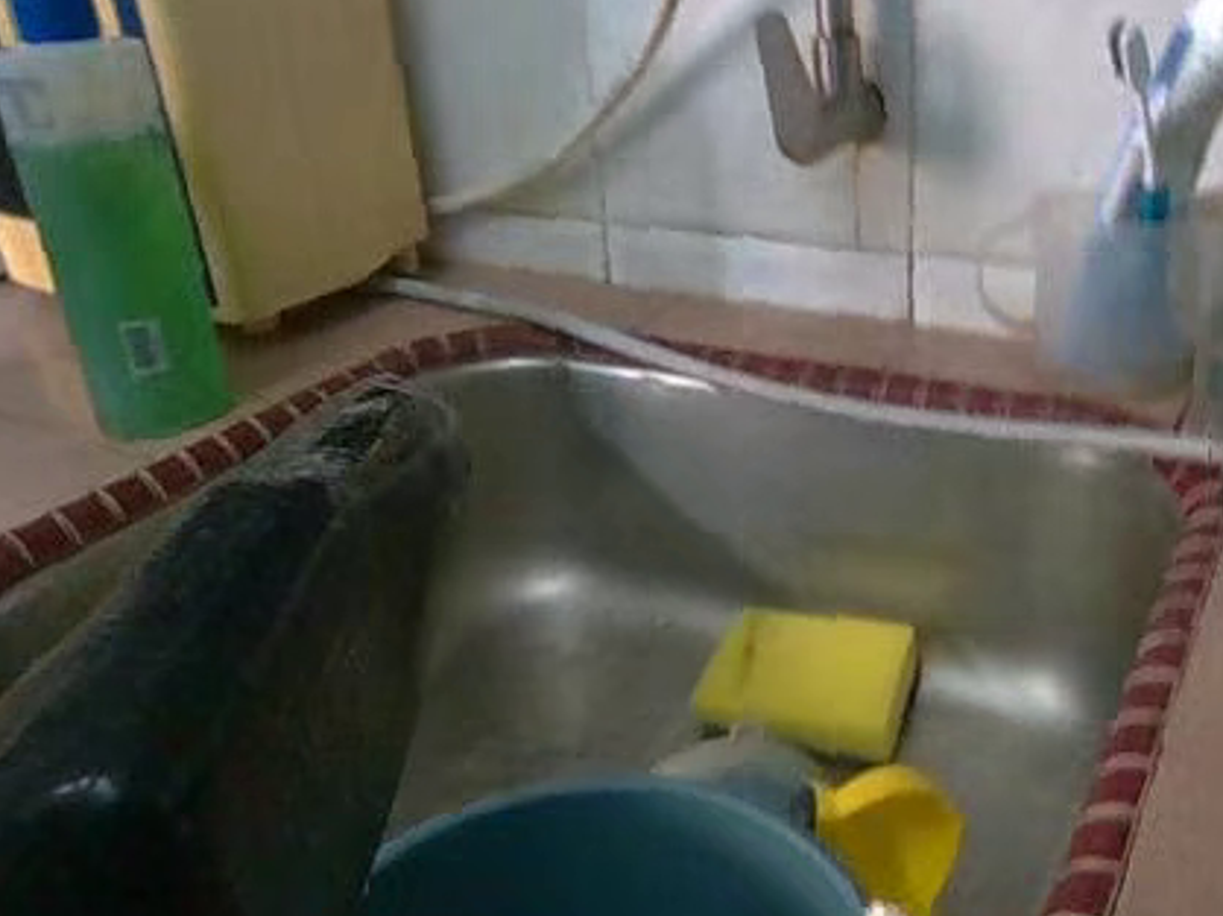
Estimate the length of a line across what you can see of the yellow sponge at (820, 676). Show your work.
Real span ≈ 9.5 cm
Endpoints: (718, 649), (907, 700)
Span in pixels = √((907 - 718)² + (700 - 649)²) = 196 px
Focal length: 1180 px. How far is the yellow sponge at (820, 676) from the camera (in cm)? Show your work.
Distance from the camera = focal length · real span / span in pixels = 1180 · 9.5 / 196 = 57.2 cm
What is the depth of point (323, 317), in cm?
65.5
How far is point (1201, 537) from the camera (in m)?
0.402
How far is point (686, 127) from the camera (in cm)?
62.7
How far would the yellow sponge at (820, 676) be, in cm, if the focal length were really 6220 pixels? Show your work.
Distance from the camera = focal length · real span / span in pixels = 6220 · 9.5 / 196 = 301.5 cm
